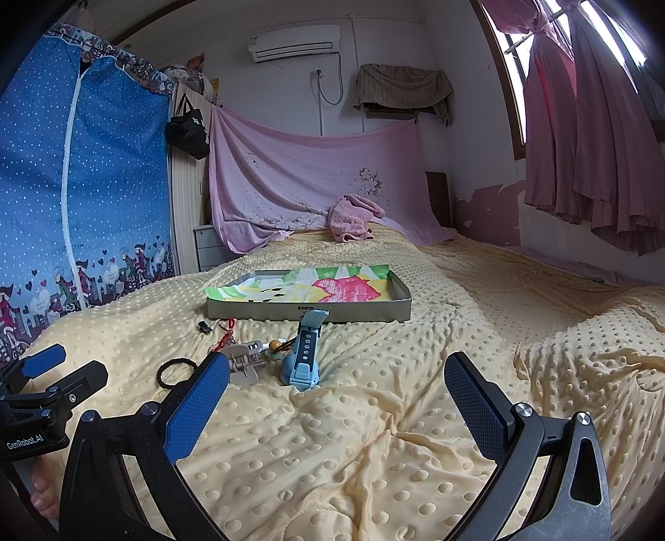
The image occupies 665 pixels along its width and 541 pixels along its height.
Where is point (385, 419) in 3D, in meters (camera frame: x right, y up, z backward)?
(0.047, -0.129, -0.210)

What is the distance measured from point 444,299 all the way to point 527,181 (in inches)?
35.66

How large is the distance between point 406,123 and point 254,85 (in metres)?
1.372

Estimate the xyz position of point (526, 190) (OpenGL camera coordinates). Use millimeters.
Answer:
(877, 411, -869)

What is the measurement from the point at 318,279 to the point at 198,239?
1.344 metres

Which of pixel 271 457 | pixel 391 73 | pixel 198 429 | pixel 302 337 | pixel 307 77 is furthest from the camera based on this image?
pixel 307 77

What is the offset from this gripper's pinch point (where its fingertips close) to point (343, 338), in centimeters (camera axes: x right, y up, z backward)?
(1.2, -4.1, -21.0)

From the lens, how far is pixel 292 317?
38.8 cm

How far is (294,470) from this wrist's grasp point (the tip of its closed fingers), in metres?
0.107

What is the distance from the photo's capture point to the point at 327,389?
23.3 centimetres

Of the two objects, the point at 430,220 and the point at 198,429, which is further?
the point at 430,220

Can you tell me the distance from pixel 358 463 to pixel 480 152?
5.829 feet

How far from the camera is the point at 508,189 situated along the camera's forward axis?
1.107 meters

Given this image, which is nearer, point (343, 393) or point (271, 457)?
point (271, 457)

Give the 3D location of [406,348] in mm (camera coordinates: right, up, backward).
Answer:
(91, -85, -306)

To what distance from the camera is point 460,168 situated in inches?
64.43

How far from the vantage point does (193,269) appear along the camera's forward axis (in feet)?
5.076

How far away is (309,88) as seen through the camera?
1.702m

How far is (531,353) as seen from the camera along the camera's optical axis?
27.2cm

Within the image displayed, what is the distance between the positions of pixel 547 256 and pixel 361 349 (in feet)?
3.627

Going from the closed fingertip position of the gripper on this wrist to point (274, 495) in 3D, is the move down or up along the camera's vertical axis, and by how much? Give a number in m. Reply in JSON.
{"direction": "down", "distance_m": 0.109}

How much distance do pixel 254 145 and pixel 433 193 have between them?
4.791 ft

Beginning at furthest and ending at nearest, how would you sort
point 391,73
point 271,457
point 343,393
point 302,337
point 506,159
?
point 391,73 > point 506,159 > point 302,337 > point 343,393 > point 271,457

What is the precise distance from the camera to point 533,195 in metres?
0.831

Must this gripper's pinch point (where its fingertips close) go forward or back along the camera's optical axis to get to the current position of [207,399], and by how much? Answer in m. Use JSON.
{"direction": "back", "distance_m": 0.044}

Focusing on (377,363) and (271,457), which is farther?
(377,363)

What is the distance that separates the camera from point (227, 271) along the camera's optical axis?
69.9cm
